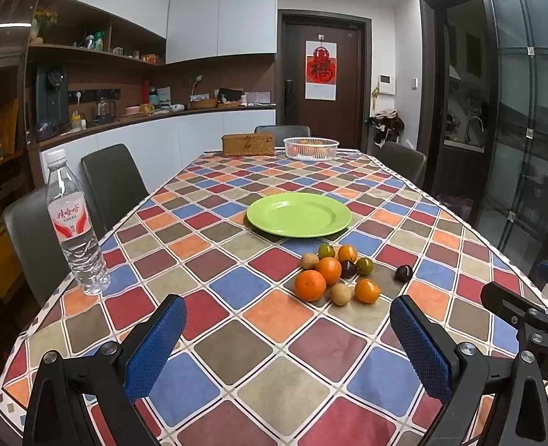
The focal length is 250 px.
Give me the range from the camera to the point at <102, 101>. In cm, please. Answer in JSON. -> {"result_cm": 130}
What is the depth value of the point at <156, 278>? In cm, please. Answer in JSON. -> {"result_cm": 36}
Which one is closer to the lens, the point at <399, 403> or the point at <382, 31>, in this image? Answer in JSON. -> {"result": "point at <399, 403>"}
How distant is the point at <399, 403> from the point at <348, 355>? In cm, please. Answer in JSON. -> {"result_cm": 8}
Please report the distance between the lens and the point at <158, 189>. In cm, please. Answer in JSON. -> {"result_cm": 75}
